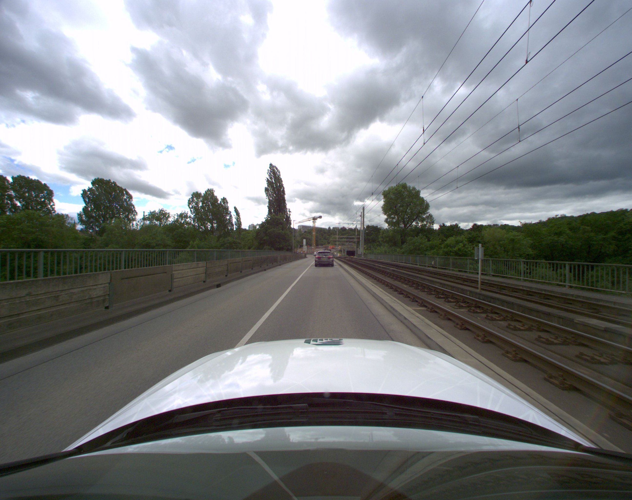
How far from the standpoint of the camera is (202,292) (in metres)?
8.38

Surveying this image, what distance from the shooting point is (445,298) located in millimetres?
7278

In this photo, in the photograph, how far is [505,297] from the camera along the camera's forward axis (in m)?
6.63

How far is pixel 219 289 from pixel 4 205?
99159 mm

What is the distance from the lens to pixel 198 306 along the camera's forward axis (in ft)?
21.4

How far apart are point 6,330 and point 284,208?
232 ft

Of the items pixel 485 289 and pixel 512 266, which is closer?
pixel 485 289

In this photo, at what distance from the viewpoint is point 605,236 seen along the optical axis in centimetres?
5568

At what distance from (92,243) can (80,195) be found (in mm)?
15351

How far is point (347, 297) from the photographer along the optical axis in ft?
24.8

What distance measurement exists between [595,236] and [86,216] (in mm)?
141814

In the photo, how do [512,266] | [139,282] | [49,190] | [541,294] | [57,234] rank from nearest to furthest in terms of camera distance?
[139,282] → [541,294] → [512,266] → [57,234] → [49,190]

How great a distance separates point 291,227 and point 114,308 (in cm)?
5565

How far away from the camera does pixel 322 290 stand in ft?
28.9

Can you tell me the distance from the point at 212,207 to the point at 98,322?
2825 inches

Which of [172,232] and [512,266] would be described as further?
[172,232]

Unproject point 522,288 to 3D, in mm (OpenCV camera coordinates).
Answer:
(7628, 1494, 8941)

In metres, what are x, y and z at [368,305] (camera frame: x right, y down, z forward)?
(1.30, 1.52, 6.43)

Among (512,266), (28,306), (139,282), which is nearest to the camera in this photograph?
(28,306)

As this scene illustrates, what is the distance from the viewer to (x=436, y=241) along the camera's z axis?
6309cm

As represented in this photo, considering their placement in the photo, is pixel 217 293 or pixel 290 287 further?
pixel 290 287

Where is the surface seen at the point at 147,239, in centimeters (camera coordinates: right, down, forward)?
(-4324, -227, 5922)

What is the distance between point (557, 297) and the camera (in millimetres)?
7595
